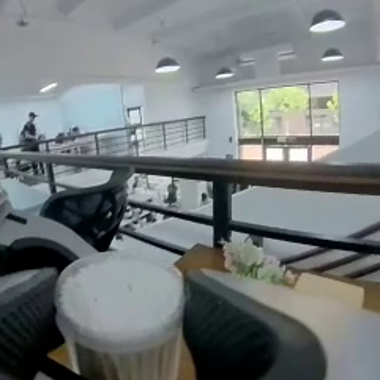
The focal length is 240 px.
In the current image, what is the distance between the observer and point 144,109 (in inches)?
215.06

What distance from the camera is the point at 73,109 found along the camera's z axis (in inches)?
186.36

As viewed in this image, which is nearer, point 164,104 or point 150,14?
point 150,14

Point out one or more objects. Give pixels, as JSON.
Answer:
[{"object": "dark railing", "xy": [360, 178]}]

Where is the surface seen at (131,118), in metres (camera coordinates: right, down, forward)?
(-1.328, -1.658, 5.311)

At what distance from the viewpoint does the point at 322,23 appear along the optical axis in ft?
9.062

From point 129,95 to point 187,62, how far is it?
1.956m

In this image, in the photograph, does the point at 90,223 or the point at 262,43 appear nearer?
the point at 90,223

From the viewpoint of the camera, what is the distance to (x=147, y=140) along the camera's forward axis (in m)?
5.573

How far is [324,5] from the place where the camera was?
4.170m

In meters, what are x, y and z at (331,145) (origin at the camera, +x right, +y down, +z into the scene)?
(4.088, -1.123, 6.633)

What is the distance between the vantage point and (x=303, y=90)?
6031 mm

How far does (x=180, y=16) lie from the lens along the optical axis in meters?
4.380

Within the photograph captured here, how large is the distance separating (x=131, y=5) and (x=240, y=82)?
3391 mm

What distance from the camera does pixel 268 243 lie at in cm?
241.6

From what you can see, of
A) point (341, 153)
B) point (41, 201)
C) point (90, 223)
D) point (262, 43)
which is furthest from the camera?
point (262, 43)

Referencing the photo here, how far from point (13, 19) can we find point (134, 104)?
127.76 inches

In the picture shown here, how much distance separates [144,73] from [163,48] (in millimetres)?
917
